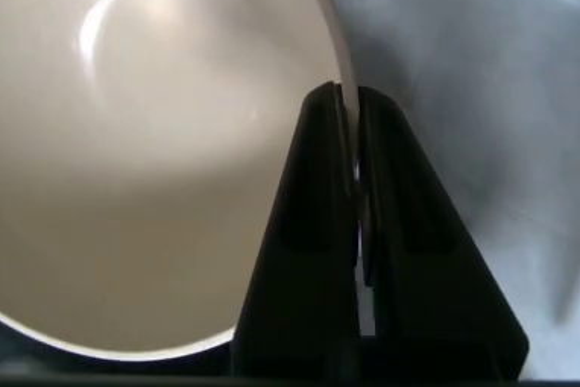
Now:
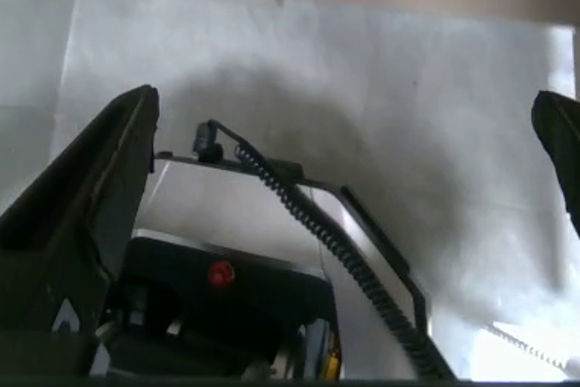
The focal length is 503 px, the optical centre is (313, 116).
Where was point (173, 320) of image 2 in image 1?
hidden
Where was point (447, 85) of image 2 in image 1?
[529, 70]
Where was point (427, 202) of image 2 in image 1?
[456, 192]
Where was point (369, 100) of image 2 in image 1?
[432, 57]
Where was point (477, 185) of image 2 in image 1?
[518, 192]
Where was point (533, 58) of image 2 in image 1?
out of view
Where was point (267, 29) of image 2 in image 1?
out of view
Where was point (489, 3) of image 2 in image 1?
out of view
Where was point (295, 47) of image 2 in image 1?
out of view
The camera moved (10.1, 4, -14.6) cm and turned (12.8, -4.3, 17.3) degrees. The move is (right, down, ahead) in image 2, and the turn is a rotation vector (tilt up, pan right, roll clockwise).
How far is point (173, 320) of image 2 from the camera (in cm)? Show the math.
Match in image 1: hidden, so can't triangulate
Depth ≈ 60.8 cm
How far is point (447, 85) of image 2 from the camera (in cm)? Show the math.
Match in image 1: (529, 70)
Lens distortion: small
Corrected for the turn = (529, 70) rotated by (-12.8, 4.3, -17.3) degrees = (565, 112)
Disparity in x = 565 - 447 = 118 px
Pixels from centre = 565 - 313 = 252 px
Depth = (focal length × move right - pixels from centre × move ahead) / disparity = (503 × 10.1 - 252 × (-14.6)) / 118 = (5080.3 - (-3679.2)) / 118 = 8759.5 / 118 = 74.2 cm
